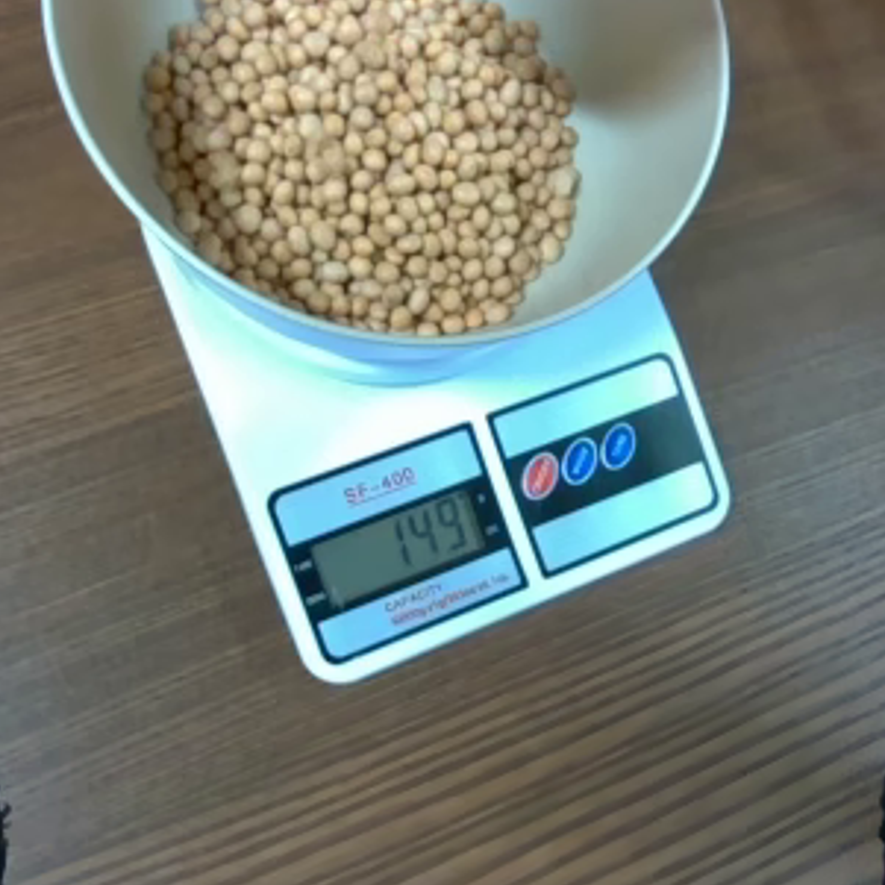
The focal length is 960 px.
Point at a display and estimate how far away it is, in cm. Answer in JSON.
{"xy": [427, 536], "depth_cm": 29.9}
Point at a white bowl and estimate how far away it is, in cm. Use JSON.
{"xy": [624, 4], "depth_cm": 27.6}
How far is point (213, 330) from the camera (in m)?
0.286
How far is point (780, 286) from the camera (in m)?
0.358
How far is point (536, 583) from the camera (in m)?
0.306
